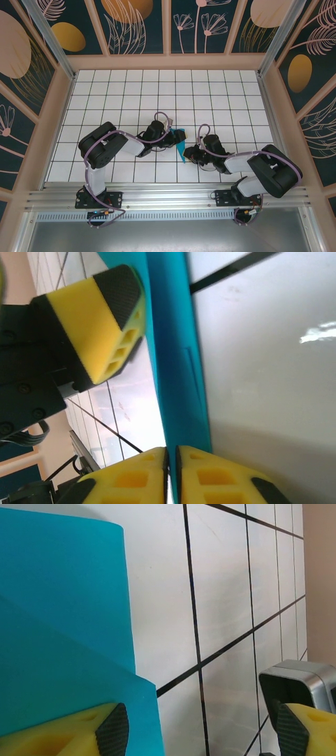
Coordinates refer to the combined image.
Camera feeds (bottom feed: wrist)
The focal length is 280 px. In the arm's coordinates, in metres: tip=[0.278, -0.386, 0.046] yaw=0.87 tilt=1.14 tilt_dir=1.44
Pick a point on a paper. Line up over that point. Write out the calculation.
Paper: pixel (46, 620)
Where the gripper would land: (142, 705)
Offset right in the image ≈ -0.036 m
Offset up in the image ≈ 0.031 m
Image right, in the arm's axes = (cos(yaw), sin(yaw)) = (cos(0.87), sin(0.87)) = (0.645, 0.764)
Image up, in the arm's axes = (-sin(yaw), cos(yaw)) = (-0.764, 0.645)
Move = offset right · image right + offset up · image up = -0.036 · (0.645, 0.764) + 0.031 · (-0.764, 0.645) = (-0.047, -0.008) m
Goal = tip + move = (0.278, -0.386) + (-0.047, -0.008) = (0.231, -0.394) m
Distance to move = √((-0.047)² + (-0.008)²) = 0.048 m
Lined up before the move (within 0.02 m)? 0.048 ≥ 0.02, so no
